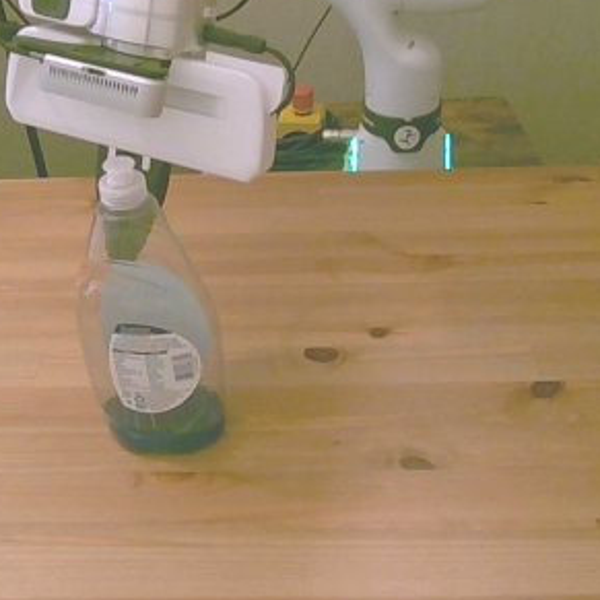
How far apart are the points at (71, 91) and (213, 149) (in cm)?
11.2
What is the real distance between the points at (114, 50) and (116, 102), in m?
0.04
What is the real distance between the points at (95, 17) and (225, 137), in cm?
11.3
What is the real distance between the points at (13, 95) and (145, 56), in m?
0.12
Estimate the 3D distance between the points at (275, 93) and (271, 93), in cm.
0.3
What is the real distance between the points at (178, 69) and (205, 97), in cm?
2.6
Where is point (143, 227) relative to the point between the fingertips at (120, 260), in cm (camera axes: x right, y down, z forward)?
2.0, -2.5, -1.4
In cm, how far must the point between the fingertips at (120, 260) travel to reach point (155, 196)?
6.0
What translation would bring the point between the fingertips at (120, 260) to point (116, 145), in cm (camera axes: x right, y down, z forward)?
0.5, -8.4, -3.8
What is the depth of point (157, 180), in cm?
58.5
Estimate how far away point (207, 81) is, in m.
0.53
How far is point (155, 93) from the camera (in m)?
0.55
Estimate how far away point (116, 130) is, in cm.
56.4
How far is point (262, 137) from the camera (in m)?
0.54
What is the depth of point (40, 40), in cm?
55.8
